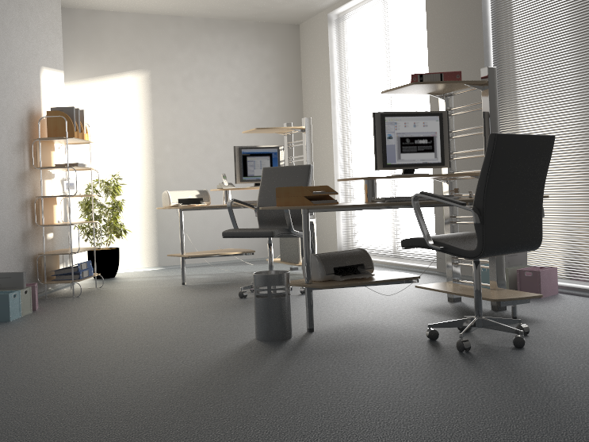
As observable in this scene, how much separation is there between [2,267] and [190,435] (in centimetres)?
380

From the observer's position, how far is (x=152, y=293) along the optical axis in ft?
20.2

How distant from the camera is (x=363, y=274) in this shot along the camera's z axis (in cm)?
432

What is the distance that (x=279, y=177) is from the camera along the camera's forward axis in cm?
595

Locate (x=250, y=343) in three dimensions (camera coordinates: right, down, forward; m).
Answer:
(-0.24, 0.67, 3.88)

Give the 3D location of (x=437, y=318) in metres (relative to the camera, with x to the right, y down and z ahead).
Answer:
(0.88, 0.60, 4.33)

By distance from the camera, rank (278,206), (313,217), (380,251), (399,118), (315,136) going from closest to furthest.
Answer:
(278,206)
(399,118)
(313,217)
(380,251)
(315,136)

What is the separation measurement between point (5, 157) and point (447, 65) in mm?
3836

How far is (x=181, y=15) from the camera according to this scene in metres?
8.33

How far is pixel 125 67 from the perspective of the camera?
26.6 ft

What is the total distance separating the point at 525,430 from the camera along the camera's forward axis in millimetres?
2298

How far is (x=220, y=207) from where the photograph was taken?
21.8ft

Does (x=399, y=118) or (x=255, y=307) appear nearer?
(x=255, y=307)

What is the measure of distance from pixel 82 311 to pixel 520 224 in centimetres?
333

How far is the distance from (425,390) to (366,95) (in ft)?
18.0

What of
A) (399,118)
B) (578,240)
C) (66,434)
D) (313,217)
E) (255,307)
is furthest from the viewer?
(313,217)

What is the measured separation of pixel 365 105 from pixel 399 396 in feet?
17.5

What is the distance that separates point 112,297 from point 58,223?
99cm

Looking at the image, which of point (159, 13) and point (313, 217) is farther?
point (159, 13)

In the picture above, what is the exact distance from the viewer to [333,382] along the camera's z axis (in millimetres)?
2989

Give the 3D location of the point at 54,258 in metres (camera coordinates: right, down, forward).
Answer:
(-2.20, 0.34, 6.53)

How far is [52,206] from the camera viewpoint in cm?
652

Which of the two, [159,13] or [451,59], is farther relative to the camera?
[159,13]
